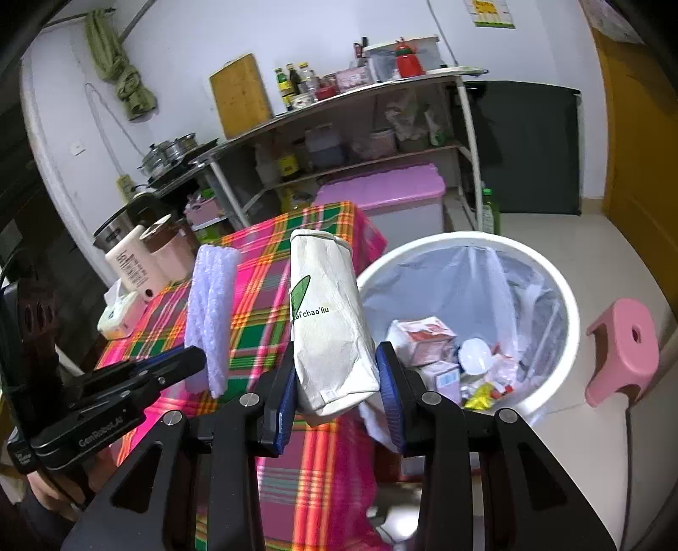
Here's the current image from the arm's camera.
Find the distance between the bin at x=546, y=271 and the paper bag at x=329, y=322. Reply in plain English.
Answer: Estimated: 25 cm.
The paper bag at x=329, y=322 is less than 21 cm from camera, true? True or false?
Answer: True
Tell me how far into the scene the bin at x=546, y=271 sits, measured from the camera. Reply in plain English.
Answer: About 21 cm from the camera.
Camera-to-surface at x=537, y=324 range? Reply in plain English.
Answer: The depth is 23 cm.
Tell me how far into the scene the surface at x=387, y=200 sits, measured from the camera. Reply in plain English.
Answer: 86 cm.
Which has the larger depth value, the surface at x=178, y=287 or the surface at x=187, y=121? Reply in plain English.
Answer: That would be the surface at x=187, y=121.
